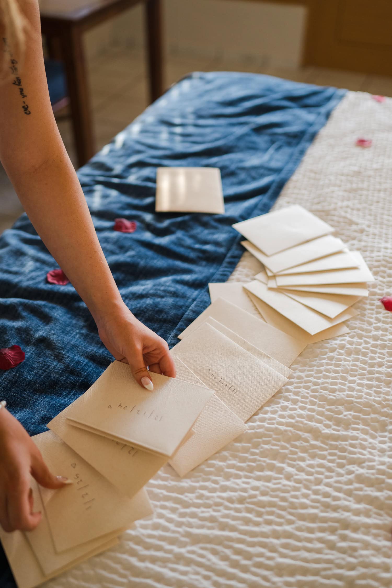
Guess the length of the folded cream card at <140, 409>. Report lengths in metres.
around 0.17 m
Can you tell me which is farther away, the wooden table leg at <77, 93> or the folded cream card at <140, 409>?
the wooden table leg
